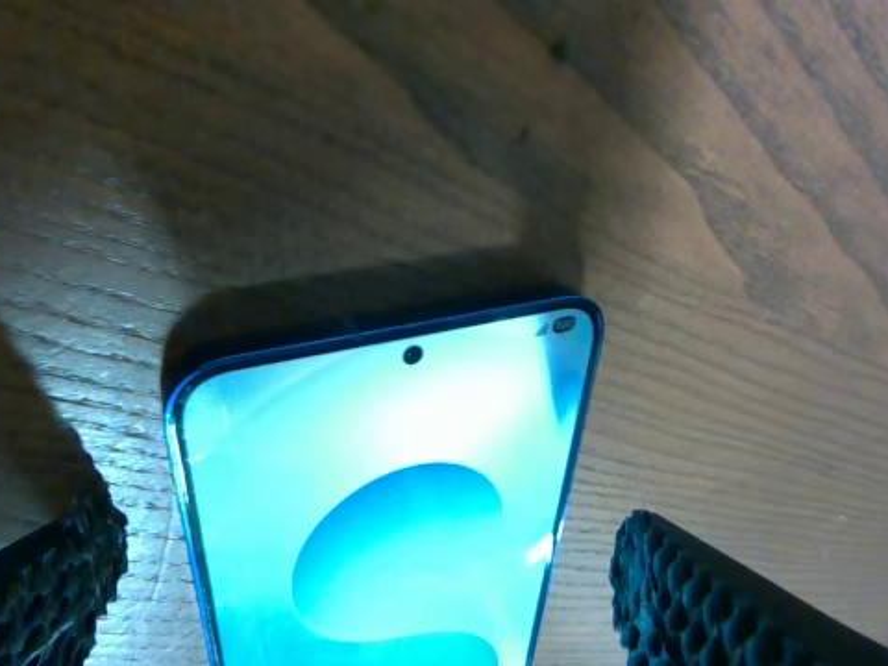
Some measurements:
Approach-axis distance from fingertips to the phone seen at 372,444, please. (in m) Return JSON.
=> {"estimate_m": 0.01}
